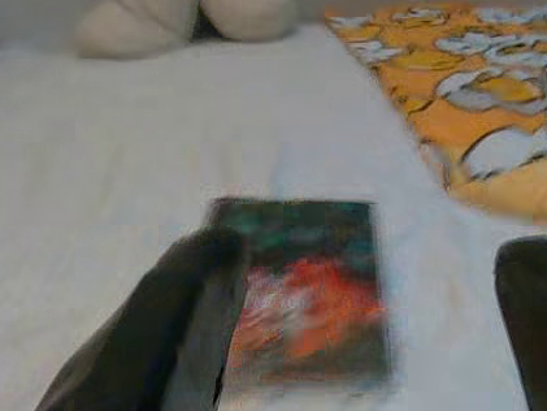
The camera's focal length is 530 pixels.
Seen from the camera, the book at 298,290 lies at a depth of 36 cm.
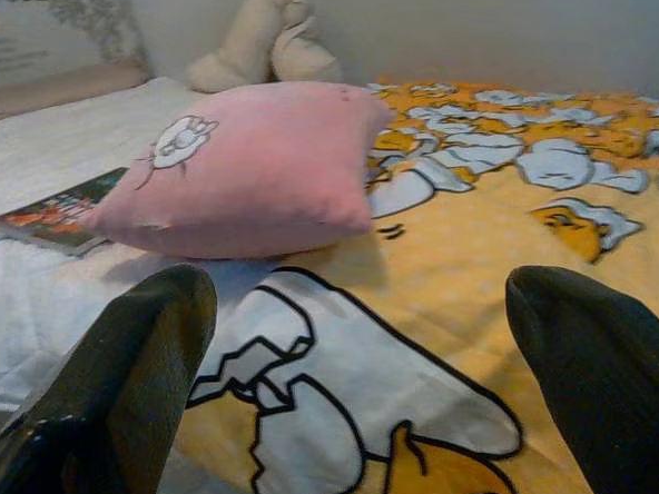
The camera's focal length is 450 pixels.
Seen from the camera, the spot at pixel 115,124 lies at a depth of 98 cm.
